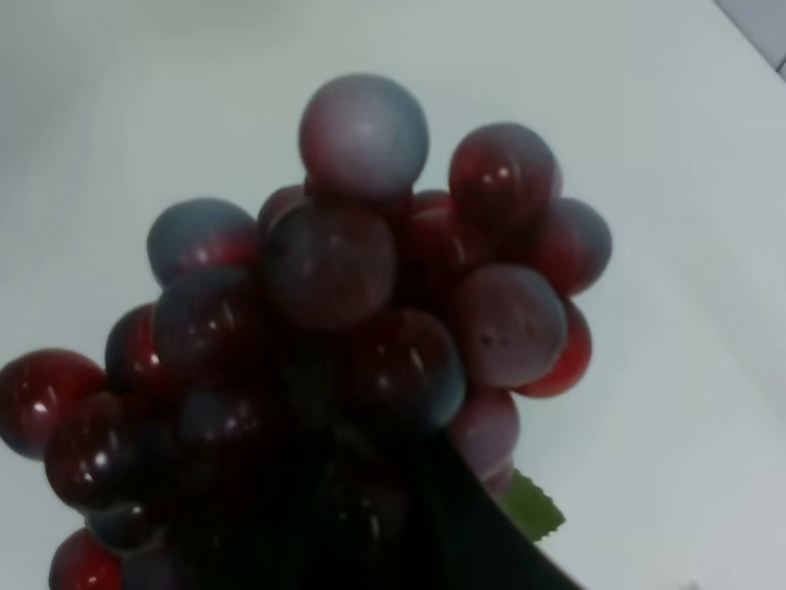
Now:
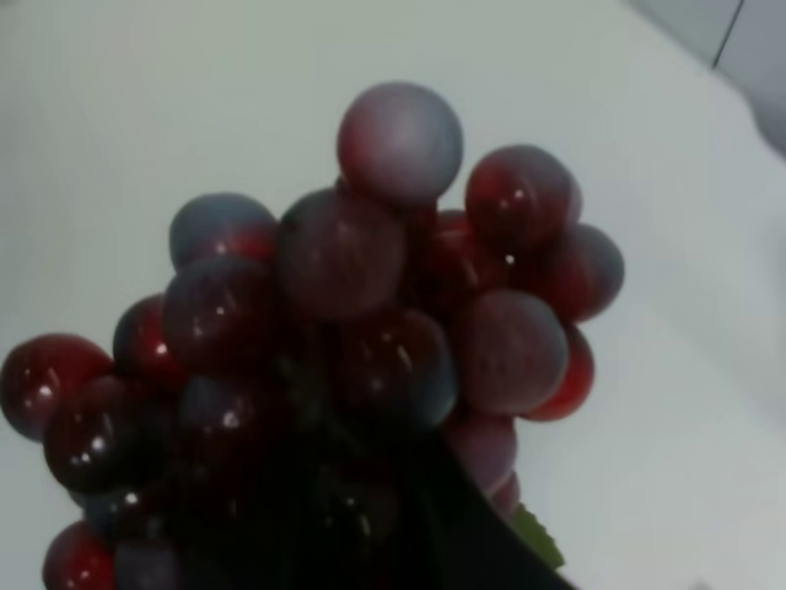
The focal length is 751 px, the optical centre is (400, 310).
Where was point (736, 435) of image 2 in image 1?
[723, 410]
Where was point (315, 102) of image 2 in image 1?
out of view
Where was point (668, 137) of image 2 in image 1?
[699, 103]
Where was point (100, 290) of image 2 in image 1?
[68, 136]
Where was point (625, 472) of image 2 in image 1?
[606, 427]
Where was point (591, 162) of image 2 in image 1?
[618, 112]
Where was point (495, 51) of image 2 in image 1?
out of view
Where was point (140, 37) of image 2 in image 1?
out of view
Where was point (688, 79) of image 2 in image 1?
[725, 52]
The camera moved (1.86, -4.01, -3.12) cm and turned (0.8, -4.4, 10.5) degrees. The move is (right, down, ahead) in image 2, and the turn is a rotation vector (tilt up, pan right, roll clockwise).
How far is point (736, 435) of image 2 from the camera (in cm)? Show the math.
Same point in image 1: (723, 410)
Lens distortion: small
With the camera's turn undone = (723, 410) rotated by (-0.8, 4.4, -10.5) degrees = (809, 356)
Parallax in y = 356 - 435 = -79 px
Pixels from centre = 356 - 310 = 46 px
Depth = (focal length * move down - pixels from centre * move ahead) / parallax = (751 * (-4.01) - 46 * (-3.12)) / (-79) = (-3011.51 - (-143.52)) / (-79) = -2867.99 / (-79) = 36.3 cm
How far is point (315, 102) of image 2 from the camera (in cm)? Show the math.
Same point in image 1: out of view, so can't triangulate
Estimated depth ≈ 46.3 cm
